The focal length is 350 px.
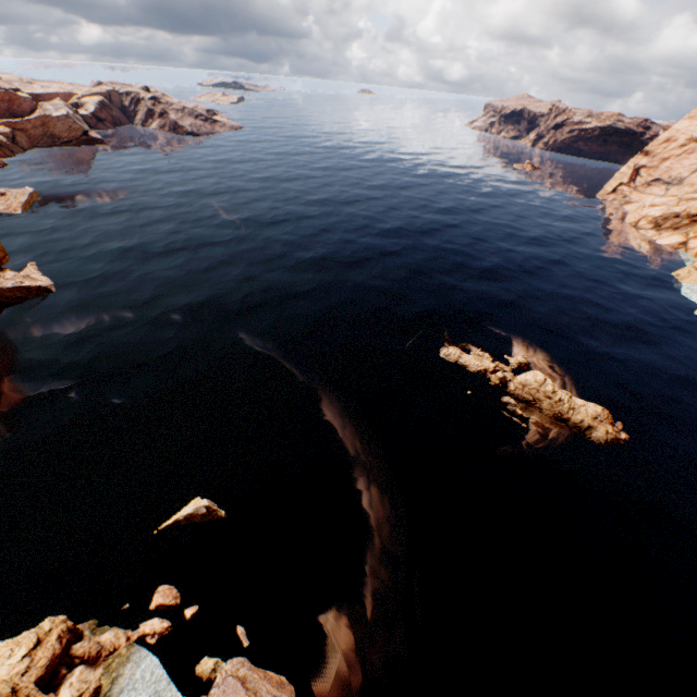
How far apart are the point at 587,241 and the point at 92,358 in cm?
8208

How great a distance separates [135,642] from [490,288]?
5121 centimetres

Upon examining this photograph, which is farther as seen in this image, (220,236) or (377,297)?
(220,236)

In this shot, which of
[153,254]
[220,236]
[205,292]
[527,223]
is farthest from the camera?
[527,223]

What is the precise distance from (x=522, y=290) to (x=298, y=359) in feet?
115

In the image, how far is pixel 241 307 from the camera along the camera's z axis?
1656 inches

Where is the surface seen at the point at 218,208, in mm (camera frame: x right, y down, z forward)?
(-24927, -26804, 66750)

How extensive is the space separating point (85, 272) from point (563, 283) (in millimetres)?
67623

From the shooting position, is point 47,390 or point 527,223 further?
point 527,223

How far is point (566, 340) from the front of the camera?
4184 centimetres

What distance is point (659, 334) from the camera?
4419cm

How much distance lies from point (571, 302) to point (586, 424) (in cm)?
2496

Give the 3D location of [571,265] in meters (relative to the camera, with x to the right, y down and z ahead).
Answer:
(37.49, -14.02, 58.66)

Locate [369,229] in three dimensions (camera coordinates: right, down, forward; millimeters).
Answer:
(3923, -22028, 64375)

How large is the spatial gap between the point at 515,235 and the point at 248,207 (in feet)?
171

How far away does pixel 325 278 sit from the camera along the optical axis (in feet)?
161

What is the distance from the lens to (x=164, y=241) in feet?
178

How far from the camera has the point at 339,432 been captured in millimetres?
29172

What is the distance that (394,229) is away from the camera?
65125mm

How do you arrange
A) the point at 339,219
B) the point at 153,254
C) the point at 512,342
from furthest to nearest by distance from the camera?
the point at 339,219 → the point at 153,254 → the point at 512,342

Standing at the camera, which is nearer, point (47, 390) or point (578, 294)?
point (47, 390)

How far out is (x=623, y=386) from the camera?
119 feet

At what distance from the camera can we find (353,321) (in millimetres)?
41531
